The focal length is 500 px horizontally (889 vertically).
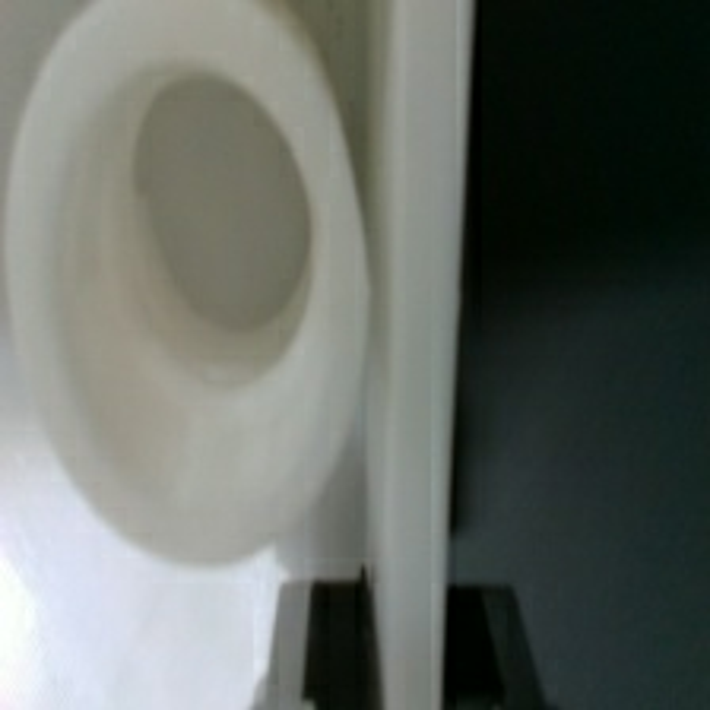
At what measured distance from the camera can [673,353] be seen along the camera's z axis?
0.101m
